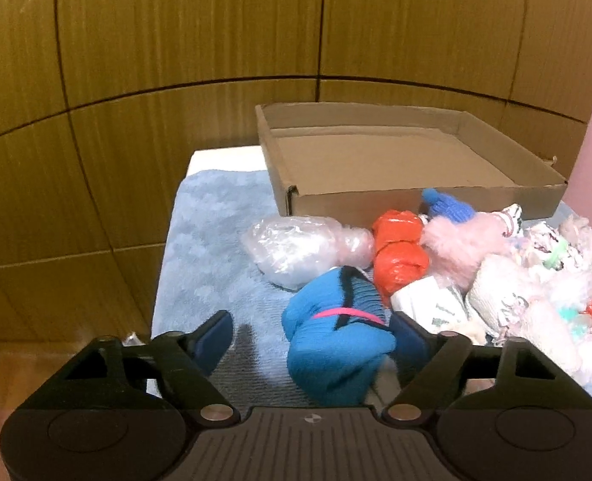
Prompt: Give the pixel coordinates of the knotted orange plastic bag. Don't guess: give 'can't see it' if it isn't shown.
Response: x=398, y=255

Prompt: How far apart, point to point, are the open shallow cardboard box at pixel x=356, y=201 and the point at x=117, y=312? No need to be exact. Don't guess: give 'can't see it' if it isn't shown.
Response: They're about 568 millimeters apart.

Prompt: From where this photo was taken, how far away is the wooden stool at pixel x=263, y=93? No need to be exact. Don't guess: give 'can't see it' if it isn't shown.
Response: can't see it

